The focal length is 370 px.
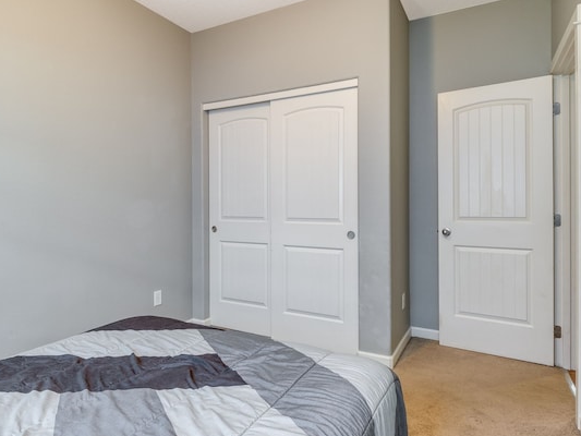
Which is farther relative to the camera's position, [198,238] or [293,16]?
[198,238]

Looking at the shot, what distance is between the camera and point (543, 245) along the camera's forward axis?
2615 millimetres

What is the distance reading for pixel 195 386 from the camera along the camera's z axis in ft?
3.64

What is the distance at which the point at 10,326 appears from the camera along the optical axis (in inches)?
82.4

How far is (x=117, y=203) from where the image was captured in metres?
2.68

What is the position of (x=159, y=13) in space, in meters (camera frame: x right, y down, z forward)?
(-1.07, -1.67, 2.98)

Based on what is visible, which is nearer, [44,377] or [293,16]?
[44,377]

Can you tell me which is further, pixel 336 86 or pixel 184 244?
pixel 184 244

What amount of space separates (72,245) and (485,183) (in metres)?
2.96

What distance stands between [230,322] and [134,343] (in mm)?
1897

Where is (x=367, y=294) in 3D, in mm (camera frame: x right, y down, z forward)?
(548, 542, 2624)

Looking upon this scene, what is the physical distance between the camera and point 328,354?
4.43 ft

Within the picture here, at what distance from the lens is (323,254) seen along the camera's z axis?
2.82 meters

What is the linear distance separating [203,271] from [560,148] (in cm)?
296

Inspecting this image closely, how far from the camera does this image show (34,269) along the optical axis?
2195 millimetres

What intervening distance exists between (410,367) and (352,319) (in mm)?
502

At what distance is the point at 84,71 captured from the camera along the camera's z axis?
2447mm

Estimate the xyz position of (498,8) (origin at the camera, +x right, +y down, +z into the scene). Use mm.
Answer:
(1603, -1617, 2794)

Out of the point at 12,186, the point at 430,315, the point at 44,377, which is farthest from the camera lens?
the point at 430,315

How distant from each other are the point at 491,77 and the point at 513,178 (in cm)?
81

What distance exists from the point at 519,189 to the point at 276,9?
231 cm

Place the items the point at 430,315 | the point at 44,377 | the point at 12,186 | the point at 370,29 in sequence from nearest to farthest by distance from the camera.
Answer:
the point at 44,377
the point at 12,186
the point at 370,29
the point at 430,315

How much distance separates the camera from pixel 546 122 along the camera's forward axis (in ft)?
8.43
